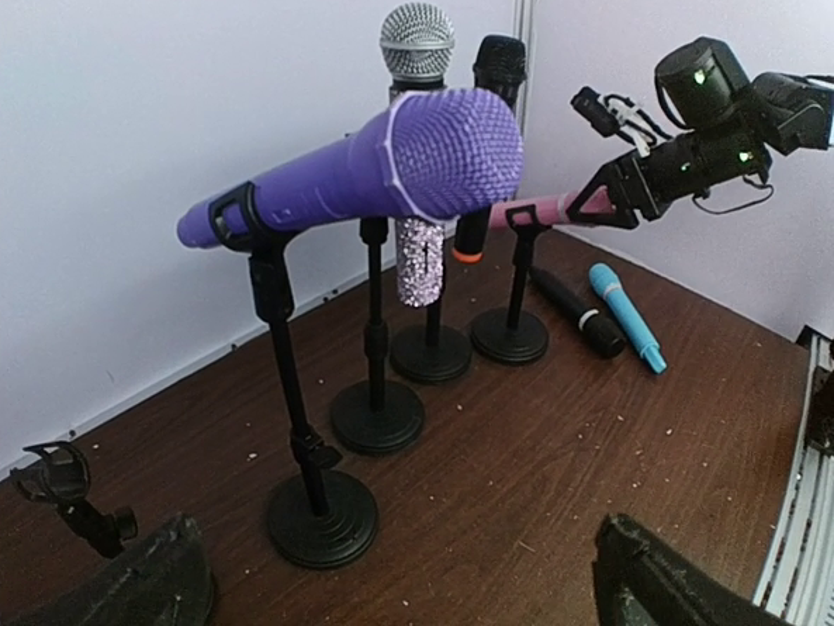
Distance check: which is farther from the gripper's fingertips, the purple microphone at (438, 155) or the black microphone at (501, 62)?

the black microphone

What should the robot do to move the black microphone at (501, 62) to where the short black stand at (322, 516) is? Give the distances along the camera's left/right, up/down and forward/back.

left: 16 cm, down: 41 cm and forward: 5 cm

